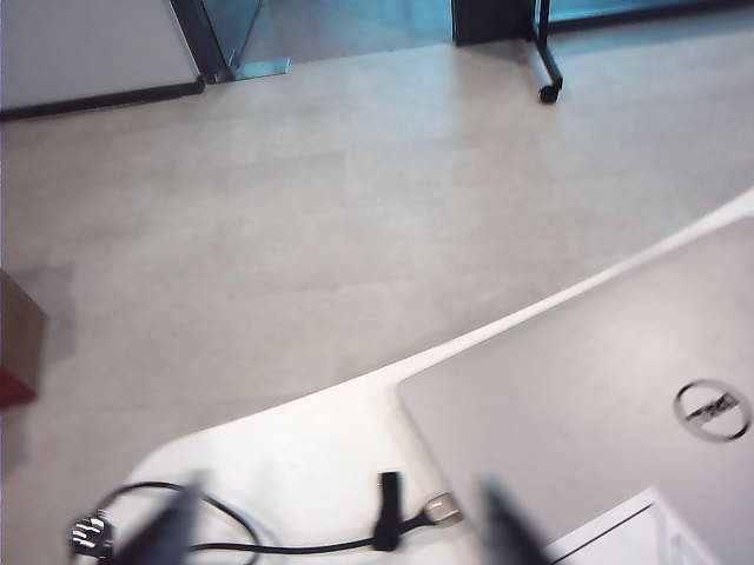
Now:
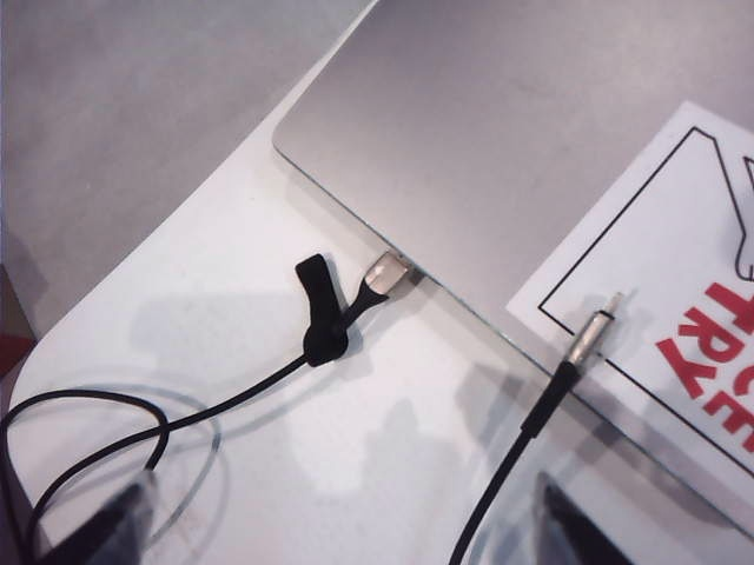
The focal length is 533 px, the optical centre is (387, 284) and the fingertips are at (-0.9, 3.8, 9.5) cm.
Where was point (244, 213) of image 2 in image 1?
[354, 420]
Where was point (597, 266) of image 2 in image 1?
[579, 563]
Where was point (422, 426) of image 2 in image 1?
out of view
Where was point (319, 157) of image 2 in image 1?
[424, 413]
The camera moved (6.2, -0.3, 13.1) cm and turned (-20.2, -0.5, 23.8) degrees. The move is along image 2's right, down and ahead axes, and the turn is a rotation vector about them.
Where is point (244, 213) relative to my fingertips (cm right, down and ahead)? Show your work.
Match in image 1: (354, 420)
Lens distortion: small
Corrected for the turn = (354, 420) rotated by (20.2, 0.5, -23.8) degrees = (377, 235)
Shift in x = 377 − 244 = 133 px
Pixels from centre = 377 − 387 = -10 px
Depth = (focal length × move right − pixels from centre × move ahead) / shift = (533 × 6.2 − (-10) × 13.1) / 133 = (3304.6 − (-131)) / 133 = 3435.6 / 133 = 25.8 cm
Right of the camera = (x − centre x) × depth / focal length = (244 − 387) × 25.8 / 533 = -6.9 cm
Down from the camera = (y − centre y) × depth / focal length = (213 − 284) × 25.8 / 533 = -3.4 cm
From the fingertips = (right, down, depth) − fingertips = (-6.9, -3.4, 25.8) − (-0.9, 3.8, 9.5) = (-6.0, -7.2, 16.3) cm
Between the fingers? no
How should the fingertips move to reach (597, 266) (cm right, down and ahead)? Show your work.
Match in image 1: (579, 563)
Lens distortion: small, but the point shifts too little to triangulate reliably
Depth by eye ≈ 17.3 cm
Right of the camera = (x − centre x) × depth / focal length = (597 − 387) × 17.3 / 533 = 6.8 cm
Down from the camera = (y − centre y) × depth / focal length = (266 − 284) × 17.3 / 533 = -0.6 cm
From the fingertips = (right, down, depth) − fingertips = (6.8, -0.6, 17.3) − (-0.9, 3.8, 9.5) = (7.7, -4.4, 7.8) cm
Between the fingers? no
